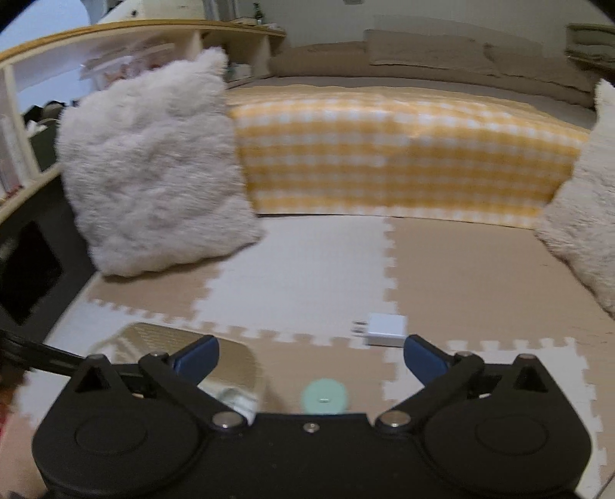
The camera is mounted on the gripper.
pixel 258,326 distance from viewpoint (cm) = 38
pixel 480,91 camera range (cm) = 105
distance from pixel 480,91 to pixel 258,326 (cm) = 147
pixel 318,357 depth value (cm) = 33
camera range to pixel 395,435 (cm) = 5
